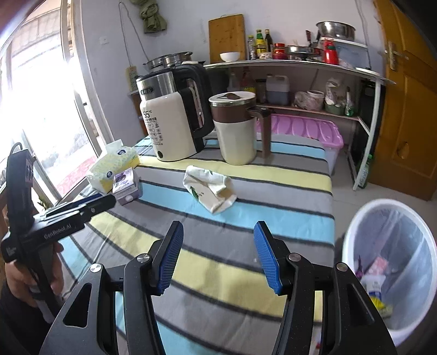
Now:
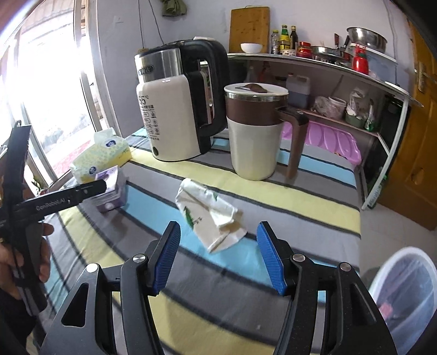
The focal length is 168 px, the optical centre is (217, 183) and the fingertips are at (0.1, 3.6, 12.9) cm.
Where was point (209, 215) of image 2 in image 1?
[208, 189]
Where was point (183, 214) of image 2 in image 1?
[190, 191]
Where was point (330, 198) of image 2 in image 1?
[302, 170]
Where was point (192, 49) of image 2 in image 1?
[181, 71]
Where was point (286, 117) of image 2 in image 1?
[254, 113]
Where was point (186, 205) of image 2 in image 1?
[191, 185]
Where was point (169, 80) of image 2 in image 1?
[166, 97]
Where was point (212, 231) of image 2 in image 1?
[212, 199]
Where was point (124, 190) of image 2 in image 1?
[139, 186]
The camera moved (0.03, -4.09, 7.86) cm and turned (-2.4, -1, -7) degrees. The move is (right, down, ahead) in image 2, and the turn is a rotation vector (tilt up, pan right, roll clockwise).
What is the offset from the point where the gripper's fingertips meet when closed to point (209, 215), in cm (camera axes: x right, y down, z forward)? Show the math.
Match in image 1: (208, 189)
Lens distortion: small
Corrected for the turn = (208, 189) rotated by (2.4, 1, 7) degrees = (211, 181)
Disparity in y = 181 - 215 = -34 px
Pixels from centre = 181 - 183 = -2 px
Depth = (focal length * move down - pixels from centre * move ahead) / disparity = (168 * (-4.09) - (-2) * 7.86) / (-34) = (-687.12 - (-15.72)) / (-34) = -671.4 / (-34) = 19.7 cm
Right of the camera = (x - centre x) * depth / focal length = (209 - 217) * 19.7 / 168 = -0.9 cm
Down from the camera = (y - centre y) * depth / focal length = (215 - 183) * 19.7 / 168 = 3.8 cm
Offset = (right, down, depth) - fingertips = (-0.9, 3.8, 19.7) - (0.1, 3.6, 12.9) = (-1.0, 0.2, 6.8) cm
Would closing now pinch that exact spot? no
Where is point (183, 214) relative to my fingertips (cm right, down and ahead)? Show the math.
Match in image 1: (190, 191)
Lens distortion: small
Corrected for the turn = (190, 191) rotated by (2.4, 1, 7) degrees = (193, 181)
Disparity in y = 181 - 214 = -33 px
Pixels from centre = 181 - 183 = -2 px
Depth = (focal length * move down - pixels from centre * move ahead) / disparity = (168 * (-4.09) - (-2) * 7.86) / (-33) = (-687.12 - (-15.72)) / (-33) = -671.4 / (-33) = 20.3 cm
Right of the camera = (x - centre x) * depth / focal length = (183 - 217) * 20.3 / 168 = -4.1 cm
Down from the camera = (y - centre y) * depth / focal length = (214 - 183) * 20.3 / 168 = 3.7 cm
Offset = (right, down, depth) - fingertips = (-4.1, 3.7, 20.3) - (0.1, 3.6, 12.9) = (-4.2, 0.1, 7.4) cm
Would closing now pinch that exact spot? no
